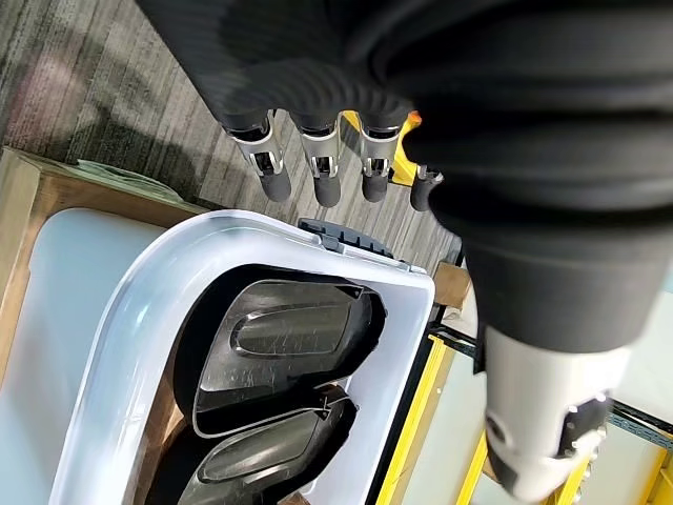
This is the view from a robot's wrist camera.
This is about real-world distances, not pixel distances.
The spot at 90,135 and the spot at 421,280: distance?
About 50.1 centimetres.
What's the camera's distance to the spot at 38,258?
About 31.6 centimetres.
The spot at 90,135 further away than the spot at 421,280? True or false?
True.
If you measured from the camera, how much farther would the spot at 111,182 be than the spot at 225,488?
About 10.6 centimetres.
Let me know the depth of the spot at 13,391.
About 31.5 centimetres.
How far does the spot at 350,331 lie from the point of view of this shot?
About 40.8 centimetres.
What's the spatial distance between the spot at 38,258 and the spot at 111,182?
About 13.3 centimetres.
